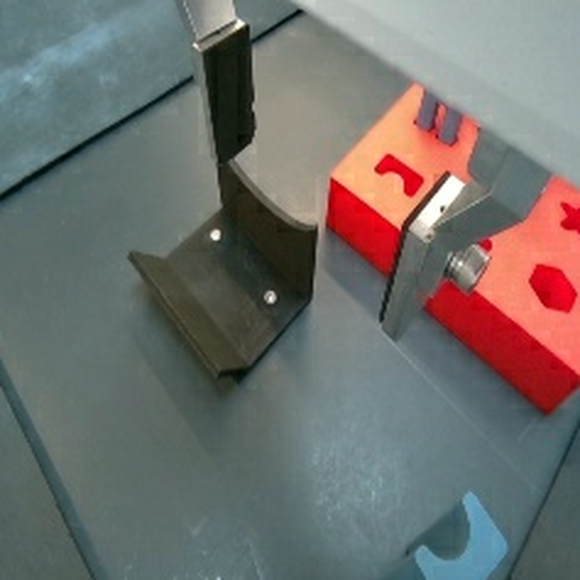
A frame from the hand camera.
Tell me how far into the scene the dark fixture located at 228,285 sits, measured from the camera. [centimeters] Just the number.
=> 34.4
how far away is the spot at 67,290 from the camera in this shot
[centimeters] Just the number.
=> 34.7
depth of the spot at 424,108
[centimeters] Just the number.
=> 36.8
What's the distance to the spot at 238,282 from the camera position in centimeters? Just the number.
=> 34.5
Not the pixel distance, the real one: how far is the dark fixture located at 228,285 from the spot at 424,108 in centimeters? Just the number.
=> 22.6
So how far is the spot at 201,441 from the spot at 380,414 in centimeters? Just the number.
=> 13.9
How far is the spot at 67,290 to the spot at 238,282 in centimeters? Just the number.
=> 15.8
